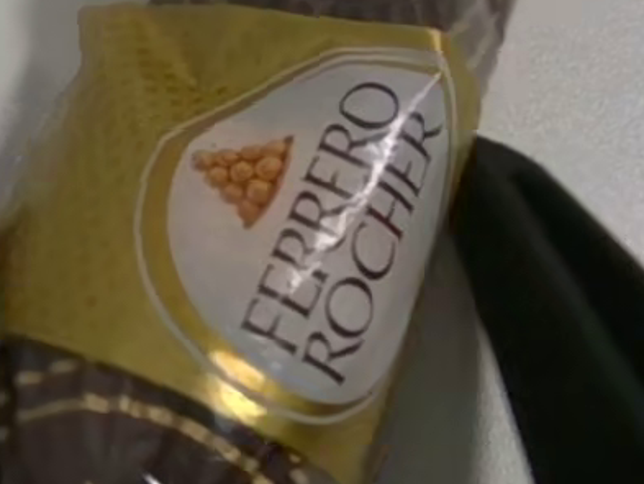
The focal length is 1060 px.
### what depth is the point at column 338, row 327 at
0.10 m, roughly.

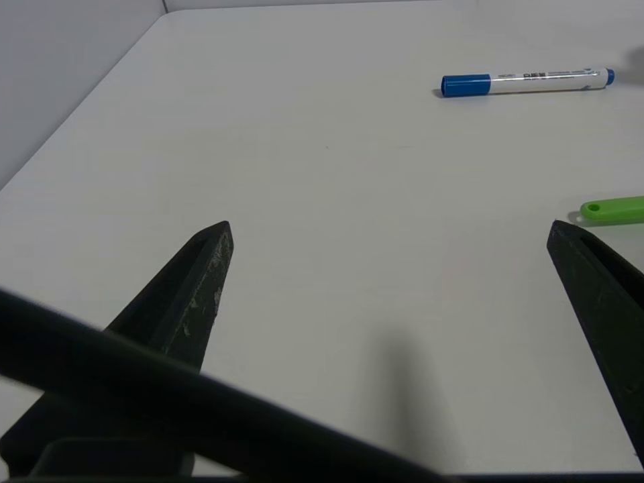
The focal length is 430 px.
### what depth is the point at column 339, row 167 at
0.30 m, roughly.

